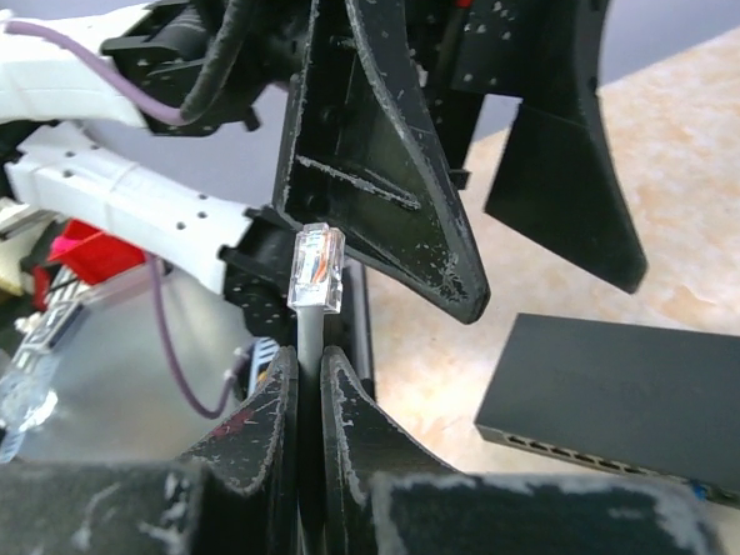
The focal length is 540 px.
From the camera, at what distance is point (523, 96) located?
0.751ft

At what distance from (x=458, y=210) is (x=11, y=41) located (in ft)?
1.126

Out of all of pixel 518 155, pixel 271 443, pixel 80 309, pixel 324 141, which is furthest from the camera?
pixel 80 309

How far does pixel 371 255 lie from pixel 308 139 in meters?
0.045

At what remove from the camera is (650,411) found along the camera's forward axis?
33.6cm

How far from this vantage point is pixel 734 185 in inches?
18.00

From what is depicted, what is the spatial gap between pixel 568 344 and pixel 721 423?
0.333 feet

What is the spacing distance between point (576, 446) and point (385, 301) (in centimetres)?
24.3

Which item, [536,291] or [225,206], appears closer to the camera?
[225,206]

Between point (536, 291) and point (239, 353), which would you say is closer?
point (536, 291)

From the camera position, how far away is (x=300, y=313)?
132mm

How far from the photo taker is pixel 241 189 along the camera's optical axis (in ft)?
2.477

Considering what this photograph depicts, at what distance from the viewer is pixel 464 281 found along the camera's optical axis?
151 mm

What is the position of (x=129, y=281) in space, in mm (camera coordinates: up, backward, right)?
(-7, -802, -369)

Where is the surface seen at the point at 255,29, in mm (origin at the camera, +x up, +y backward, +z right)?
(122, -264, -57)

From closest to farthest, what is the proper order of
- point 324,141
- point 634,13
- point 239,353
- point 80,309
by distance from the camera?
point 324,141 → point 239,353 → point 634,13 → point 80,309

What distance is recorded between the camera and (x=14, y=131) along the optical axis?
407 millimetres

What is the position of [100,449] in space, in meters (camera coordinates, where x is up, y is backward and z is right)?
(-0.186, -0.561, -0.292)

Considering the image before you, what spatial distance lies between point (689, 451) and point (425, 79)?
9.98 inches

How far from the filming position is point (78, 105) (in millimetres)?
337

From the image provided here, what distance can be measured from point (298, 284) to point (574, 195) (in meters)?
0.129

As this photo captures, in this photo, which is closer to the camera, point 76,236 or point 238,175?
point 238,175

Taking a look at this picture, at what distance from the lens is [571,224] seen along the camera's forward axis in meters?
0.215
